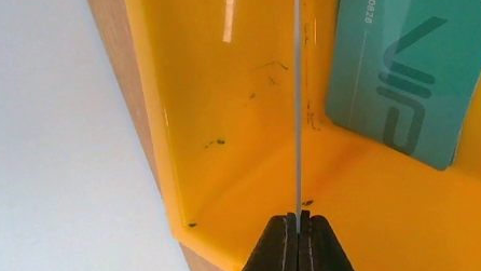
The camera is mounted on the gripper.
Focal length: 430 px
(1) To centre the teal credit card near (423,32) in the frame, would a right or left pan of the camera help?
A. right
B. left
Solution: A.
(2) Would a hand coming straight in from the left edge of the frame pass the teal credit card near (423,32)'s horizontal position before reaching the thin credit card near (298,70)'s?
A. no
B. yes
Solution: A.
